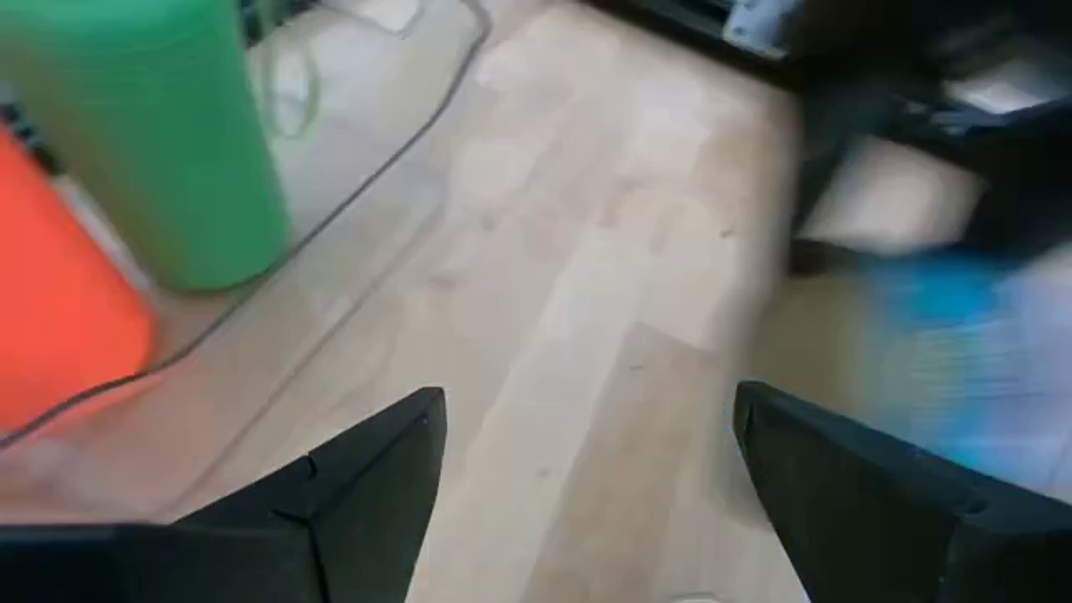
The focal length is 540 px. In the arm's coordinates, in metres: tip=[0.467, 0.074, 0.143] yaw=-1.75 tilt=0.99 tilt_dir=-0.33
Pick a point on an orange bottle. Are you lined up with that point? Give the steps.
Orange bottle: pixel (76, 320)
Where the gripper would land if lowered straight down: (489, 553)
Error right in the picture ≈ -0.156 m
Error up in the picture ≈ 0.058 m
Picture right, in the arm's axes = (cos(yaw), sin(yaw)) = (cos(-1.75), sin(-1.75)) = (-0.178, -0.984)
Picture up, in the arm's axes = (-sin(yaw), cos(yaw)) = (0.984, -0.178)
Move = error right * picture right + error up * picture up = -0.156 * (-0.178, -0.984) + 0.058 * (0.984, -0.178) = (0.085, 0.143) m
Target = tip + move = (0.467, 0.074) + (0.085, 0.143) = (0.552, 0.217) m
Distance to move = sqrt(0.085^2 + 0.143^2) = 0.166 m
Lined up (within 0.02 m)? 0.166 >= 0.02, so no
